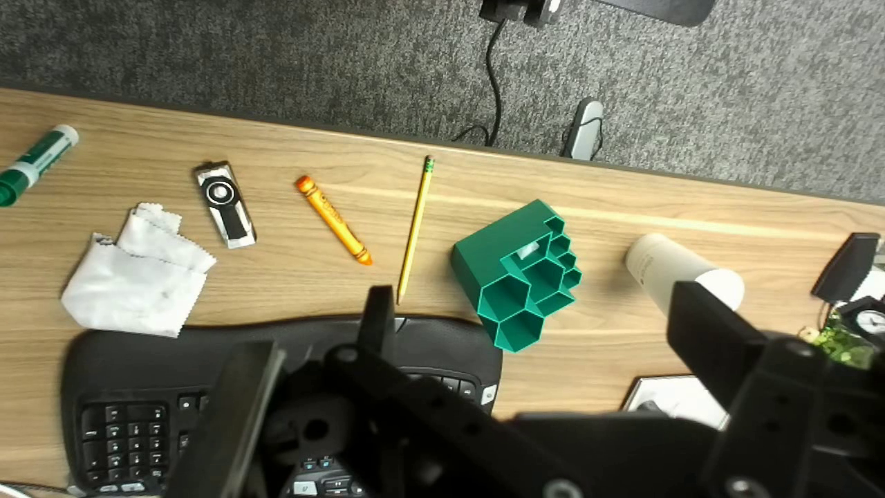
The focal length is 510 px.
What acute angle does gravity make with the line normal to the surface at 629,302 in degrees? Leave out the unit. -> 0
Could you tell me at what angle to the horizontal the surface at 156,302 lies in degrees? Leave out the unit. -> 11
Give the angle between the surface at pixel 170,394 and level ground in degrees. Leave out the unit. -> 17
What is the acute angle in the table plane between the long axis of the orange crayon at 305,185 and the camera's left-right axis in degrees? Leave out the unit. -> 61
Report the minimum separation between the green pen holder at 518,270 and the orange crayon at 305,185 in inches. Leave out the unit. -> 3
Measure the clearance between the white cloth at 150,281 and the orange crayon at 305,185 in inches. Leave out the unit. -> 4
